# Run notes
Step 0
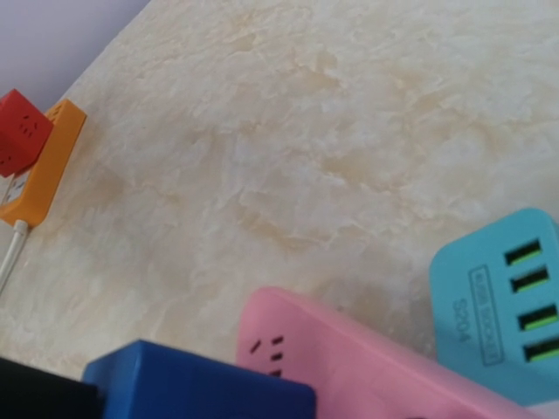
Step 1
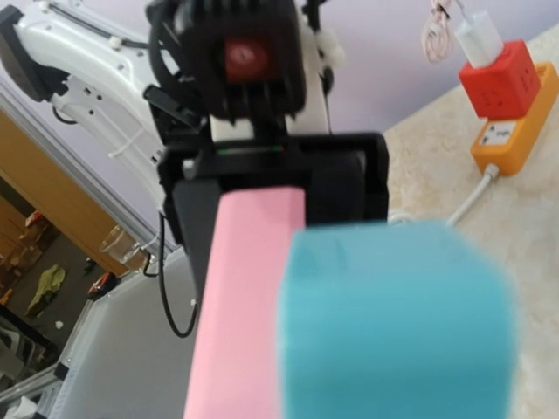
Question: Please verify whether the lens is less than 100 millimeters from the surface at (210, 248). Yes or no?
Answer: no

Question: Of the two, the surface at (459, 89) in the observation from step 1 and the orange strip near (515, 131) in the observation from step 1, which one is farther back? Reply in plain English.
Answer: Comparing the orange strip near (515, 131) in the observation from step 1 and the surface at (459, 89) in the observation from step 1, the more distant object is the surface at (459, 89) in the observation from step 1.

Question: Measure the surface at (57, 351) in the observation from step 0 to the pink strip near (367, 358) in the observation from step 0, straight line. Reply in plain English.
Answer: The Euclidean distance from the surface at (57, 351) in the observation from step 0 to the pink strip near (367, 358) in the observation from step 0 measures 251 millimeters.

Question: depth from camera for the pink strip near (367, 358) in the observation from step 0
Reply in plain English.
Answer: The photo places the pink strip near (367, 358) in the observation from step 0 at a depth of 121 millimeters.

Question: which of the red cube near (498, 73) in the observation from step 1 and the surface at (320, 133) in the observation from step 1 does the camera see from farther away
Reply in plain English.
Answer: Comparing how far the red cube near (498, 73) in the observation from step 1 and the surface at (320, 133) in the observation from step 1 are from the camera, the farther is the red cube near (498, 73) in the observation from step 1.

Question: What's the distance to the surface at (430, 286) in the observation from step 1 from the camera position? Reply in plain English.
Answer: The surface at (430, 286) in the observation from step 1 is at a depth of 57 millimeters.

